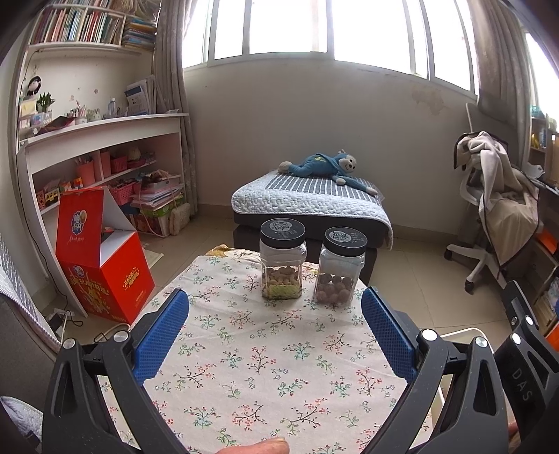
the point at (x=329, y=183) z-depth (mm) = 890
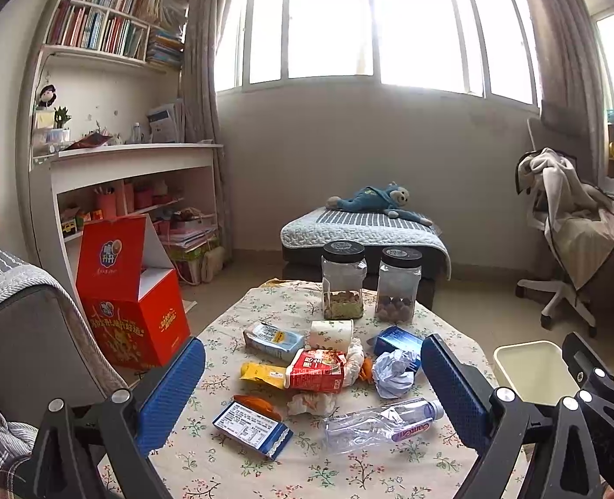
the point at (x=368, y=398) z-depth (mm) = 375
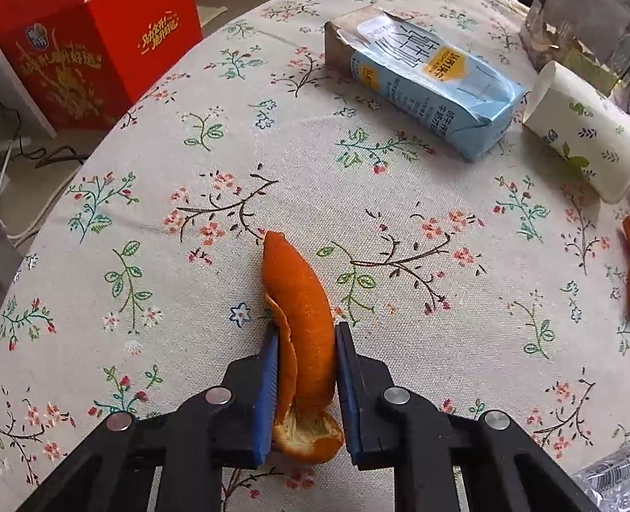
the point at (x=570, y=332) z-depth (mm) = 128
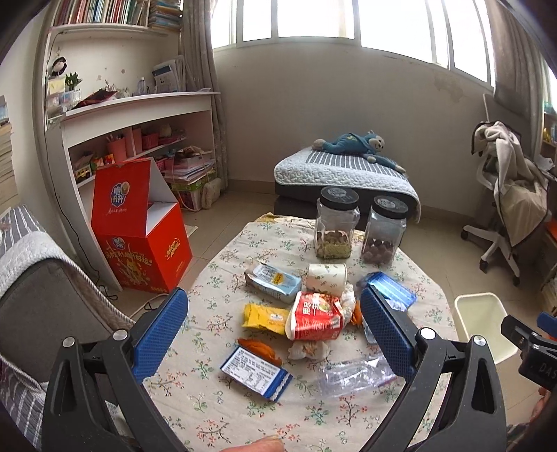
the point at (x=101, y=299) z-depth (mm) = 253
